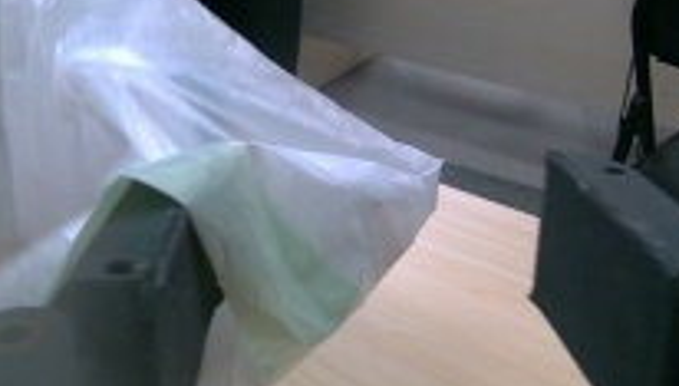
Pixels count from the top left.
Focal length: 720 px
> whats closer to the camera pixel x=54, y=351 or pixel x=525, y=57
pixel x=54, y=351
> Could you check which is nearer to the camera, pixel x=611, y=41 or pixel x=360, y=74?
pixel x=611, y=41
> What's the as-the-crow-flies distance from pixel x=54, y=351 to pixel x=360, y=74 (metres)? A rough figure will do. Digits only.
2.3
